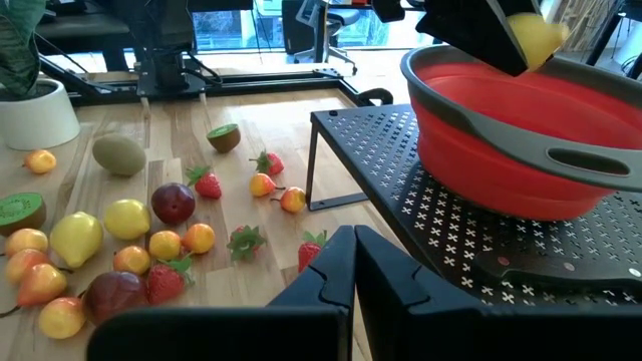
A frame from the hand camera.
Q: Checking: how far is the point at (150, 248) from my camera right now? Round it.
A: 33 cm or so.
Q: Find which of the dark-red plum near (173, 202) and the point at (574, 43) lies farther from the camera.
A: The point at (574, 43) is the farther one.
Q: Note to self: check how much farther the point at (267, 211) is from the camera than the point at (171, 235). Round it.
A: Something like 8 cm.
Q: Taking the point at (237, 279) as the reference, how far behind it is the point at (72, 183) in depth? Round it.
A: 10 cm farther.
